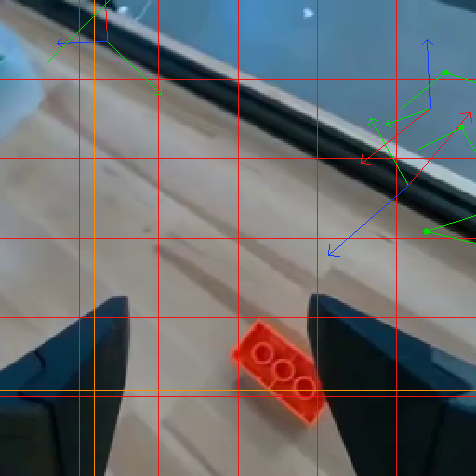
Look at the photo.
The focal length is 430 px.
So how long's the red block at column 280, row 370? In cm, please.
roughly 6.2 cm

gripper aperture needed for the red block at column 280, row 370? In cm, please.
roughly 3.3 cm

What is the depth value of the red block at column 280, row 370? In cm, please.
roughly 27.5 cm

